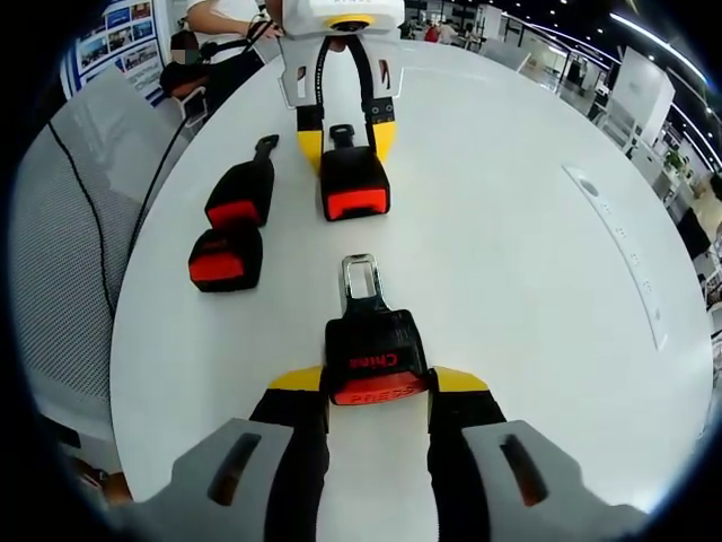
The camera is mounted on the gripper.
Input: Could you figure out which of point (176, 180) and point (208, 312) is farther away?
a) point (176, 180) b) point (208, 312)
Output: a
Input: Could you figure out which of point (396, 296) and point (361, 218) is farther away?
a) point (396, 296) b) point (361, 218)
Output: b
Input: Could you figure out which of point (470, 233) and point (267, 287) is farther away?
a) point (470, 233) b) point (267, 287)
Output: a
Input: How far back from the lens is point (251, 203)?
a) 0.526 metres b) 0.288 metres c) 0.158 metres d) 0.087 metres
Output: c
